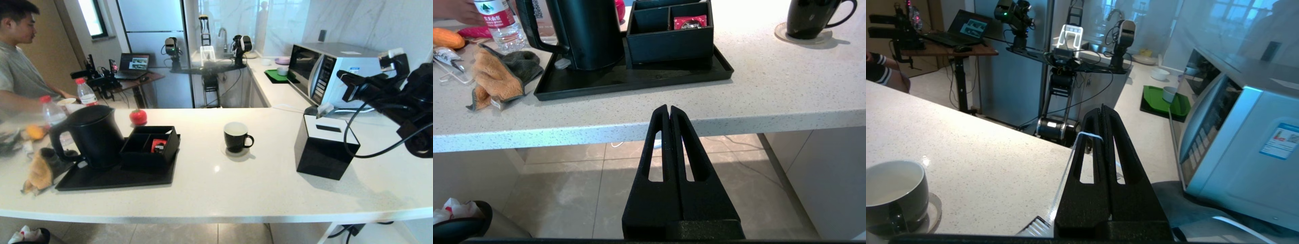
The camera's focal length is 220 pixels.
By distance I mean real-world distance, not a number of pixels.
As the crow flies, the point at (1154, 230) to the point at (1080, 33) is 1.4m.
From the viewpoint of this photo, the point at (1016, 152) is 0.5m away.
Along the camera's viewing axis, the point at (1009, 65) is 1.7m out.
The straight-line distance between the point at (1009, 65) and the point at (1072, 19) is 0.6m.
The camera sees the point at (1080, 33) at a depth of 1.4m.
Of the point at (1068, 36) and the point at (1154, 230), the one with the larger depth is the point at (1068, 36).
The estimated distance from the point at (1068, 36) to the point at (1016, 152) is 1.0m.
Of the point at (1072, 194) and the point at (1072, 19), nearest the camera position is the point at (1072, 194).
